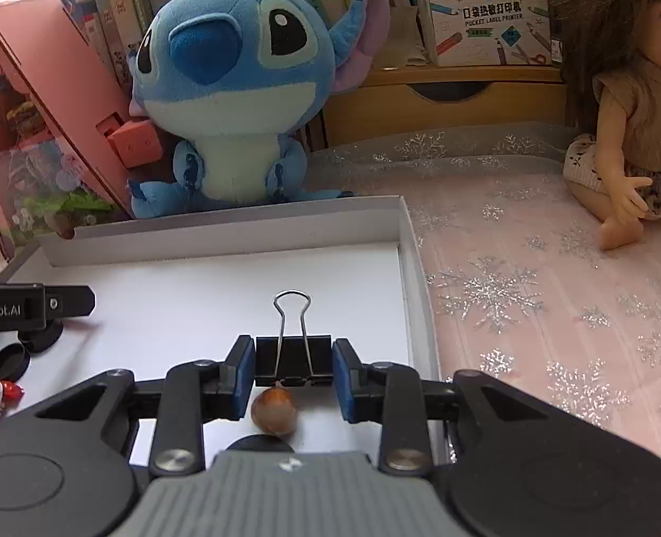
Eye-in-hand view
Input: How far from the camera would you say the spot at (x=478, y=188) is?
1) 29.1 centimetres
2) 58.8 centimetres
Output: 1) 29.1 centimetres
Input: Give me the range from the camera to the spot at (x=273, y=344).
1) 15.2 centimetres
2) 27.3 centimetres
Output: 1) 15.2 centimetres
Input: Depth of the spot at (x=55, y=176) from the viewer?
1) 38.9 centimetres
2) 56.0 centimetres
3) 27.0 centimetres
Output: 3) 27.0 centimetres
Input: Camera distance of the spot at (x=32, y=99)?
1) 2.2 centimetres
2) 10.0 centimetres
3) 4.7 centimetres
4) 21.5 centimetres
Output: 4) 21.5 centimetres
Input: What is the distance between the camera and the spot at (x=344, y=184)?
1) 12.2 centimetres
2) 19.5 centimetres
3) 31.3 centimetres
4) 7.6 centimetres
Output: 3) 31.3 centimetres
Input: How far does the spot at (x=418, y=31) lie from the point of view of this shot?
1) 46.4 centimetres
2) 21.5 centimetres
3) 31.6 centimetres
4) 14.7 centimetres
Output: 3) 31.6 centimetres
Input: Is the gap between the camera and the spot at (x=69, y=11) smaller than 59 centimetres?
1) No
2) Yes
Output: 2) Yes
